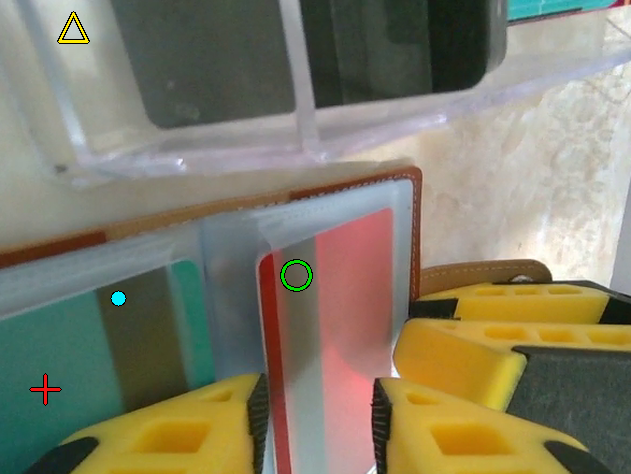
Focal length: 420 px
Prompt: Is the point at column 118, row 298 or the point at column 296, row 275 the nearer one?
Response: the point at column 118, row 298

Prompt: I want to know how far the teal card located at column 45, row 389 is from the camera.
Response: about 6.6 cm

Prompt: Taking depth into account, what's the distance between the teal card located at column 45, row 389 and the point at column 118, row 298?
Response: about 1.7 cm

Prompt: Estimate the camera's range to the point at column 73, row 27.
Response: about 6.9 cm

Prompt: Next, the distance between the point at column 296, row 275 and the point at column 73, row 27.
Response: about 6.4 cm

